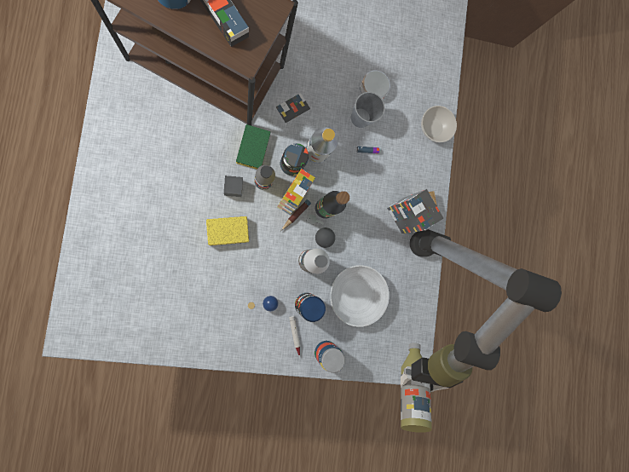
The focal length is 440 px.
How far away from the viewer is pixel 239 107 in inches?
47.79

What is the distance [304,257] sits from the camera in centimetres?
110.7

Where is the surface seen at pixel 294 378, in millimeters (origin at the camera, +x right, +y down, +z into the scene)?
(-87, 628, 1931)

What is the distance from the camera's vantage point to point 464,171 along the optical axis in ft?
6.945

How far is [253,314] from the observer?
3.958ft

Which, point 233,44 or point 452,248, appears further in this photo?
point 452,248

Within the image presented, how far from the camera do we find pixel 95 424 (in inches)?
70.53

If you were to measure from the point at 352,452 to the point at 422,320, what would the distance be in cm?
99.4

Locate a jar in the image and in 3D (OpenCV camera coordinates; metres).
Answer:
(294, 159), at (-0.052, -0.198, 1.129)

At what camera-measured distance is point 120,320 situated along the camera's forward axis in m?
1.150

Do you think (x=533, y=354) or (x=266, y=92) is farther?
(x=533, y=354)

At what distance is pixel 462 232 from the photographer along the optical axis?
2098 mm

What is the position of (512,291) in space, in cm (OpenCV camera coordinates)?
(34.3, 9.7, 74.9)

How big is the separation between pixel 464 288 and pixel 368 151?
1111mm

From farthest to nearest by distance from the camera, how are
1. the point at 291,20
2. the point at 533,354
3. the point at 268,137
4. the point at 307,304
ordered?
the point at 533,354
the point at 268,137
the point at 307,304
the point at 291,20

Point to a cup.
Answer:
(367, 109)

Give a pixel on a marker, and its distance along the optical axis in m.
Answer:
[297, 214], 1.222 m

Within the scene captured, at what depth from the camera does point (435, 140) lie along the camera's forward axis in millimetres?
1304

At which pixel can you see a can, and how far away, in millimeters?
(375,83), 1262 millimeters

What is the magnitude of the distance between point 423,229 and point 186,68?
71.1 cm

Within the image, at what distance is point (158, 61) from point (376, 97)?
60.3cm
